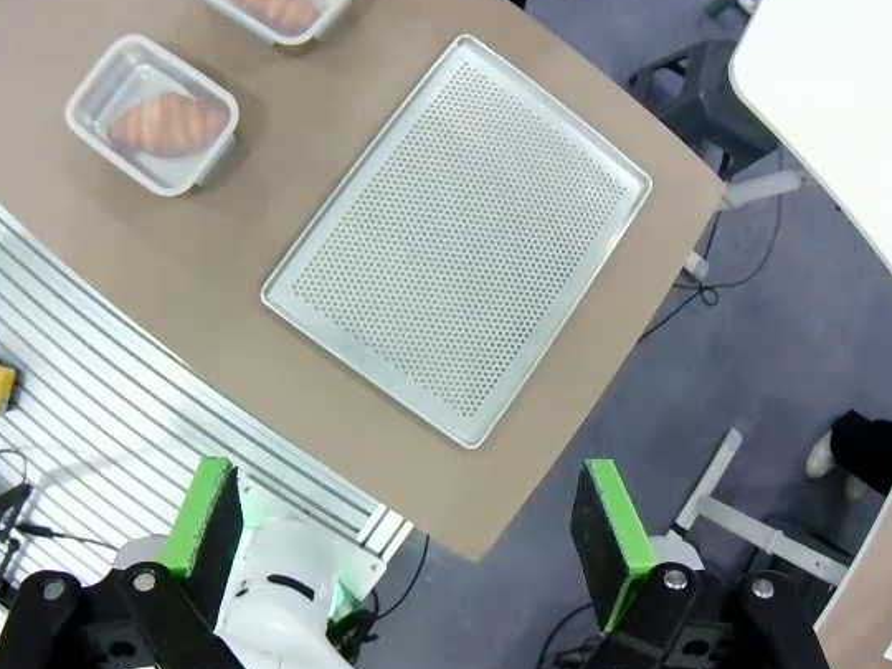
3D distance between the perforated metal tray near [443, 266] and the container near [134, 70] (centimetres) = 44.6
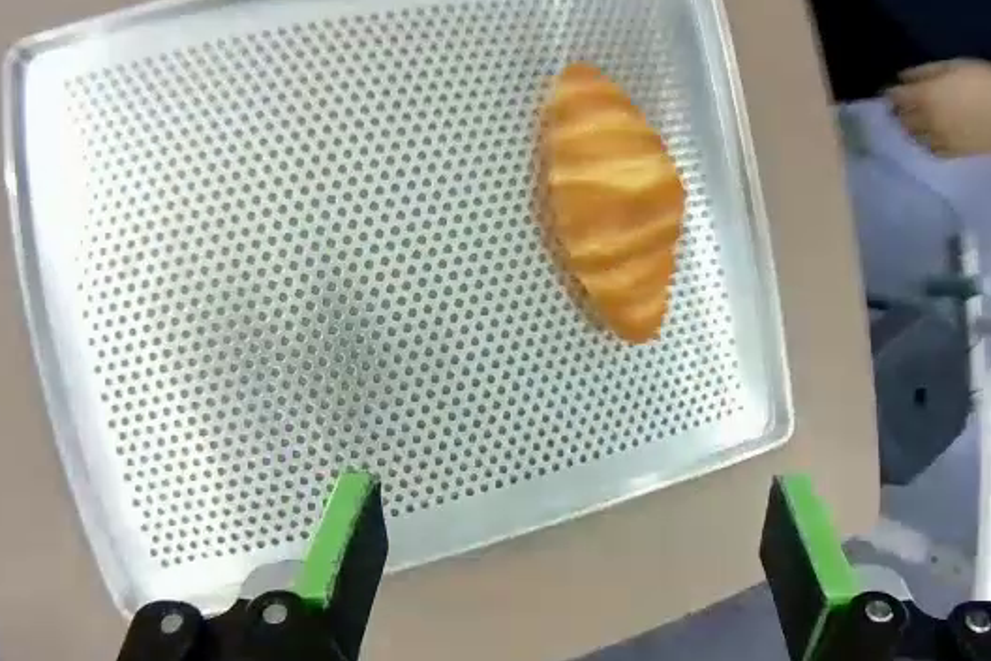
3D distance between the perforated metal tray near [289, 275] and the croissant near [610, 192] (centimetres) = 16.1
